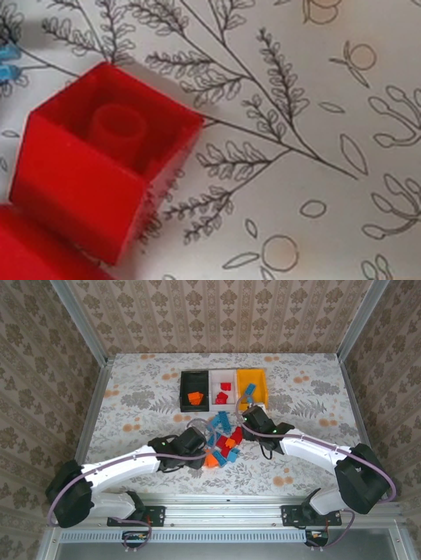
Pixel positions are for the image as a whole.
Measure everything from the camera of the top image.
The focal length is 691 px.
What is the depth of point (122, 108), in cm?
17.0
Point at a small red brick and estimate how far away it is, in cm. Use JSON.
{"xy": [105, 157], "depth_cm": 15.1}
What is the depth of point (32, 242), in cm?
15.2
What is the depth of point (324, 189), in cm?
17.5
